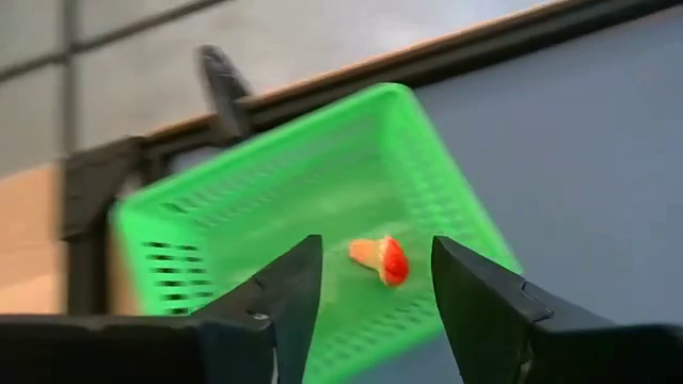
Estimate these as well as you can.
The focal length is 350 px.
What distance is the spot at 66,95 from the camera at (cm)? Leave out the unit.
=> 128.8
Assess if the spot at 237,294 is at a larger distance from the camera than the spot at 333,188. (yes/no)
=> No.
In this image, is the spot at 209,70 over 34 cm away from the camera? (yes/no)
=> No.
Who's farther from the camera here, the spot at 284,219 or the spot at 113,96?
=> spot at 113,96
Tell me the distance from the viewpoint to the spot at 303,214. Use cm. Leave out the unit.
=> 21.7
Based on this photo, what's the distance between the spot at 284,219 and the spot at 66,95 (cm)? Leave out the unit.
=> 152.3
